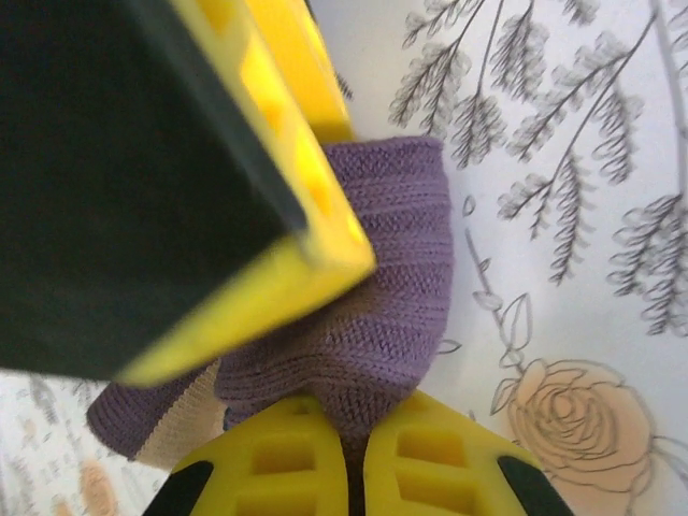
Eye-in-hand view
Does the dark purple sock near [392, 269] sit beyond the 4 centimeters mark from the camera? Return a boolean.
True
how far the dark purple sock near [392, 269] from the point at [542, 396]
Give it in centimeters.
4.5 centimeters
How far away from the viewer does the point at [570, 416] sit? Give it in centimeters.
8.6 centimeters
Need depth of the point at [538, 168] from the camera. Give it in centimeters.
8.6 centimeters
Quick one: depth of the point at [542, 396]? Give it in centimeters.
8.8 centimeters
